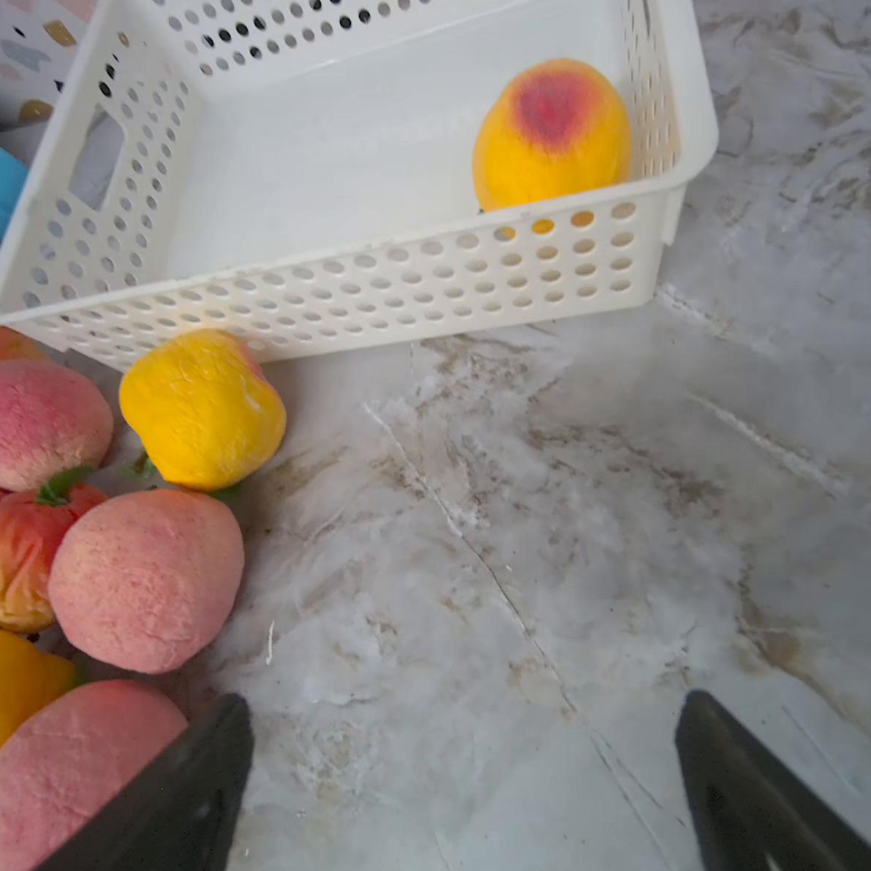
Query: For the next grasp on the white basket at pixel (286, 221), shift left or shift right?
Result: Left for the white basket at pixel (286, 221).
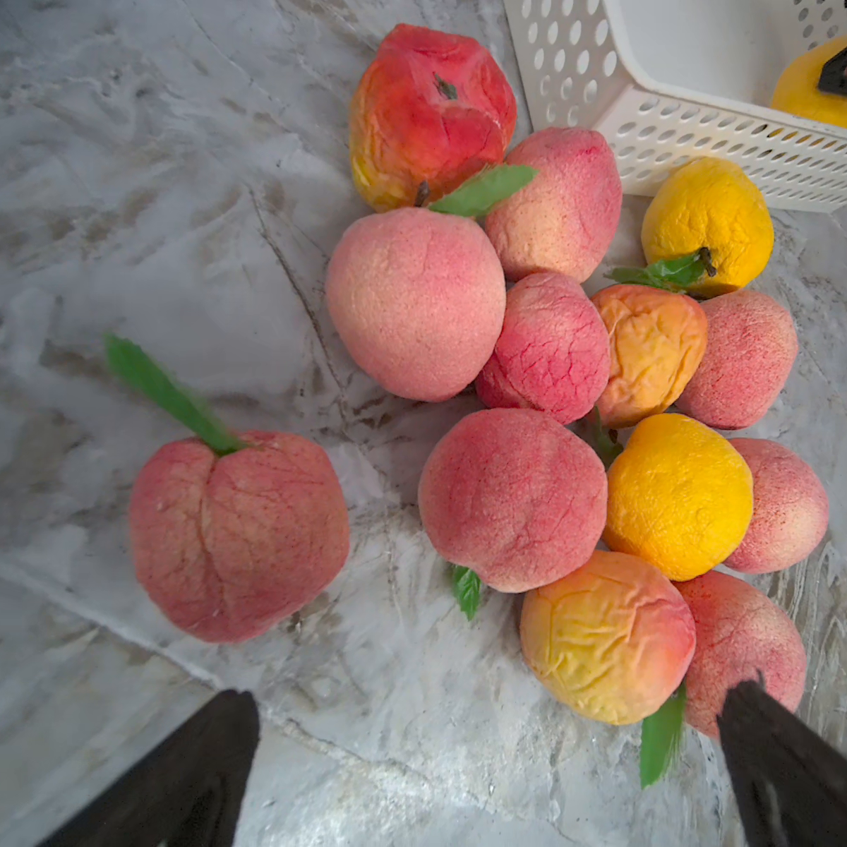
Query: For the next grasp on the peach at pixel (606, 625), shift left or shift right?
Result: Right for the peach at pixel (606, 625).
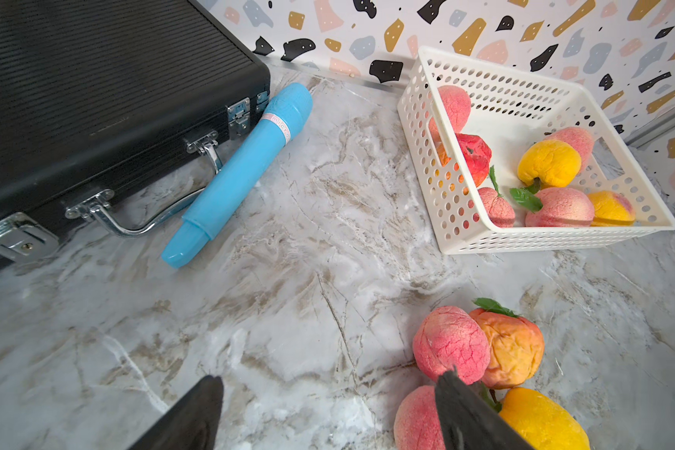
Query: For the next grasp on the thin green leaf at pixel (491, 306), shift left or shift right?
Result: Right for the thin green leaf at pixel (491, 306).
